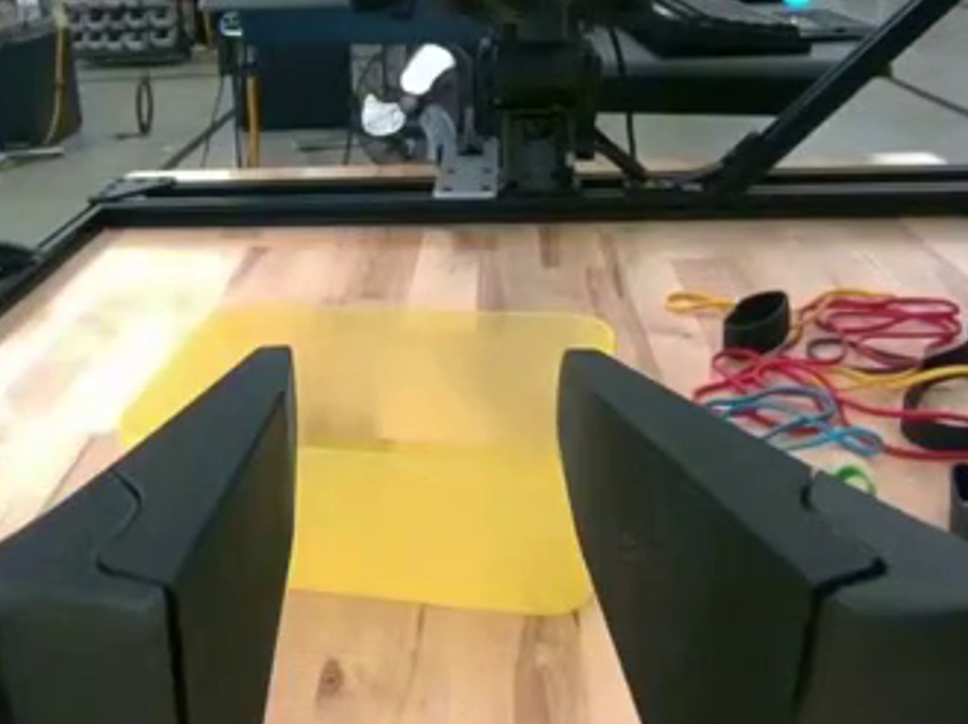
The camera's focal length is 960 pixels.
**Should the gripper go up or down in the onboard camera view so it's aimed squarely at the yellow bin at column 431, row 478?**
Down.

**Along the approach direction, how far is the yellow bin at column 431, row 478 past the fingertips?**
Approx. 18.7 cm.

